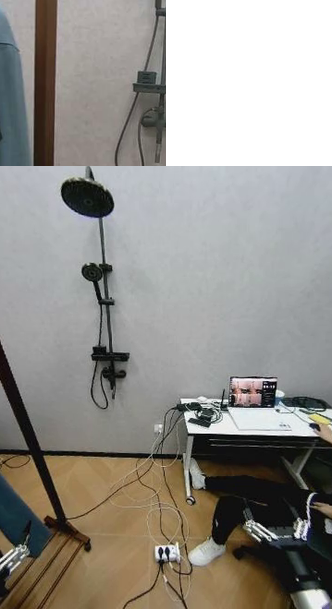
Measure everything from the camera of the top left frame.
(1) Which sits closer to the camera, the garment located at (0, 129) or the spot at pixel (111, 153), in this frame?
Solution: The garment located at (0, 129).
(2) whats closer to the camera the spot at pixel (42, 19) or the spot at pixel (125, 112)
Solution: The spot at pixel (42, 19).
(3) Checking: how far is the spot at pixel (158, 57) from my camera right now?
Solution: 1.43 meters.
